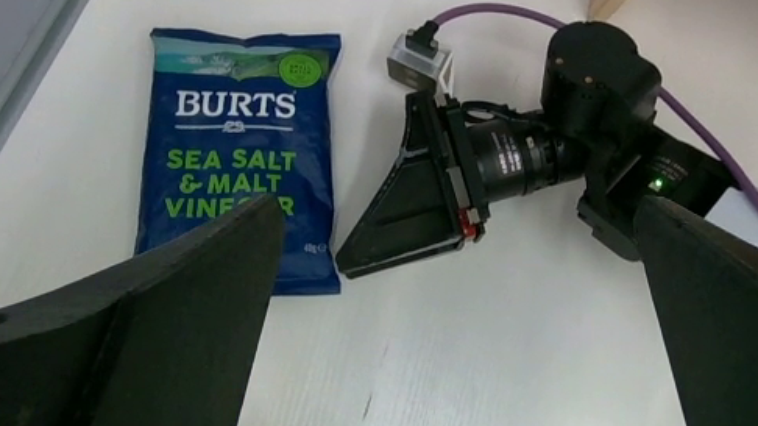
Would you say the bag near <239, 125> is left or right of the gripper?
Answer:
Left.
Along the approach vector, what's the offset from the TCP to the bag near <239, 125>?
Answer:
0.191 meters.
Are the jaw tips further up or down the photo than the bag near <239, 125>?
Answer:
Down.
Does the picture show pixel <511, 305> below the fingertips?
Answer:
Yes.
